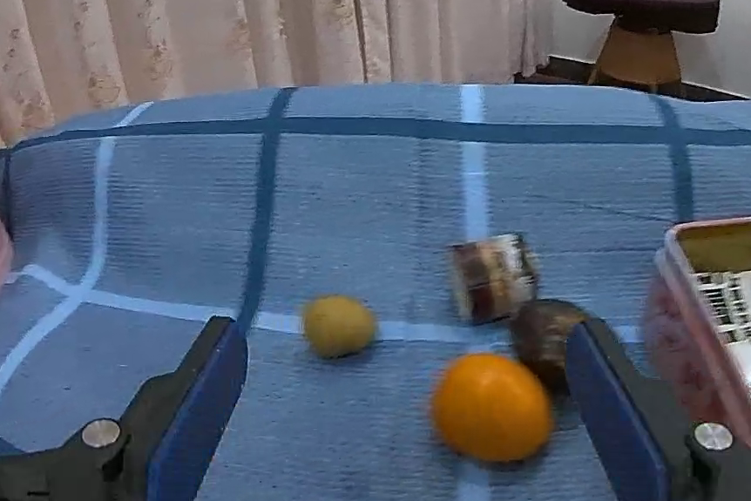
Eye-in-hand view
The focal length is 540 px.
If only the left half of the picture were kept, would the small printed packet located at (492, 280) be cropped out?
Yes.
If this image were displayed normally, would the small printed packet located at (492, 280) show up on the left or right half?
Right.
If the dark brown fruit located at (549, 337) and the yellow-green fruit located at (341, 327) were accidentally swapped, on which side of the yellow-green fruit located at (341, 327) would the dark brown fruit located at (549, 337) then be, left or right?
Left.
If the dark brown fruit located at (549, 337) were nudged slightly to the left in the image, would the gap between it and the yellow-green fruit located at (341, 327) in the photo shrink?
Yes.
